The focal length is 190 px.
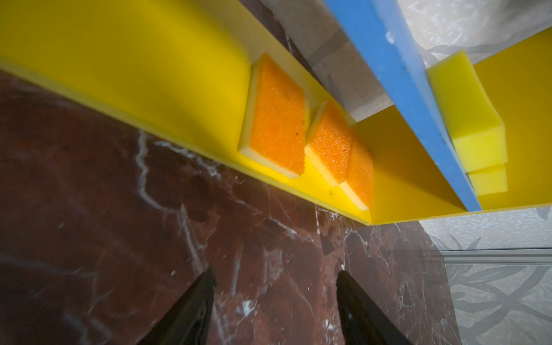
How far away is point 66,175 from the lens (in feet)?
0.35

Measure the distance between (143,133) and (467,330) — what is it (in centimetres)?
95.0

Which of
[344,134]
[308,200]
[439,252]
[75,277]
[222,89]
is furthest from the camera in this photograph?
[439,252]

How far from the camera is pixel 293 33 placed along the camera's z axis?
35.0cm

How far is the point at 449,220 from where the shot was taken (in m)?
0.60

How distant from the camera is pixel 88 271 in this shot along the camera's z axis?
10.2cm

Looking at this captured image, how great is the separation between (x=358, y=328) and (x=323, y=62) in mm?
406

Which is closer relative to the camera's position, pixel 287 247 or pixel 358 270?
pixel 287 247

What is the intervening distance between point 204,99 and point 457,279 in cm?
94.7

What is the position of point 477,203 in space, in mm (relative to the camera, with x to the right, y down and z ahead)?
(225, 33, 214)

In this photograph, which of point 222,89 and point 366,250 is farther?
point 366,250

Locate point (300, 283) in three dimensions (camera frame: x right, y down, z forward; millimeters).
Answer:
(26, 107, 199)

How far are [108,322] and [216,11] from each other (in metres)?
0.26

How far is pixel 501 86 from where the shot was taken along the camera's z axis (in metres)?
0.23

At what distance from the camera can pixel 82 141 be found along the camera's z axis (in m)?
0.11

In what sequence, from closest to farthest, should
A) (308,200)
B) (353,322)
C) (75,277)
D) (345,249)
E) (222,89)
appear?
(353,322) < (75,277) < (222,89) < (308,200) < (345,249)

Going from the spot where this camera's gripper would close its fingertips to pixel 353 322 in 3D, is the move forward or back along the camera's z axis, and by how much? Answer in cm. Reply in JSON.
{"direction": "back", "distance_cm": 1.8}

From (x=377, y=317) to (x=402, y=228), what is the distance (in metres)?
0.48

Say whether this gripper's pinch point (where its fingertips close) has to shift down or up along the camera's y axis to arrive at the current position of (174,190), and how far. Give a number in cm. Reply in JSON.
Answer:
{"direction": "up", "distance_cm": 3.8}

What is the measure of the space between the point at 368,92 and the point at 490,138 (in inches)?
10.83

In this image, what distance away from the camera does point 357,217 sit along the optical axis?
0.963 feet

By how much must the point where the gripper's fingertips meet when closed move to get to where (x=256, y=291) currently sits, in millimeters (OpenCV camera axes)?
(-15, 44, 70)

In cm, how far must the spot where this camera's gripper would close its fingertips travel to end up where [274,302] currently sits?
9.9

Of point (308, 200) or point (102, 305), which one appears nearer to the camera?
point (102, 305)

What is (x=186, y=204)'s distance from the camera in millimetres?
145

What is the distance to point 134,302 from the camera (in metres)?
0.11

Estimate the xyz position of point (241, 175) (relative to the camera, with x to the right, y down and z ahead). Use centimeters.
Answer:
(-3.2, 0.4, 18.6)
